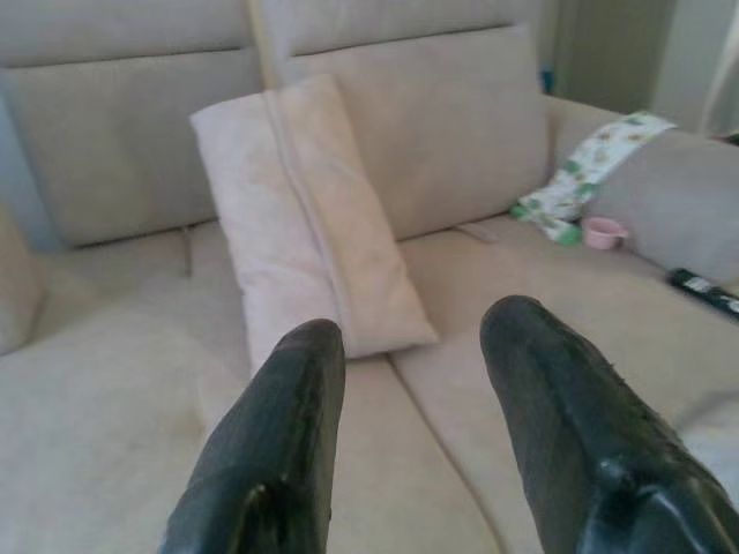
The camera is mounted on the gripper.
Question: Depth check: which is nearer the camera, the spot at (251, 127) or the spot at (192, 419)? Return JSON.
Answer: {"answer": "spot at (192, 419)"}

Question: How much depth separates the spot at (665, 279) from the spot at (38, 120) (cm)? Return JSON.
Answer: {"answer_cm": 18.8}

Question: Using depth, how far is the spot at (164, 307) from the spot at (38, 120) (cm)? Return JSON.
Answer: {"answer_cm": 55.5}

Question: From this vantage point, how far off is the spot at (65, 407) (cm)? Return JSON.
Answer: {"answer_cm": 70.2}

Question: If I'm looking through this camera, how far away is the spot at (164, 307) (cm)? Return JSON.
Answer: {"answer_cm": 90.5}

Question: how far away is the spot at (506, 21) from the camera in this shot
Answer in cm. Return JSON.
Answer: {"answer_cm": 100.9}

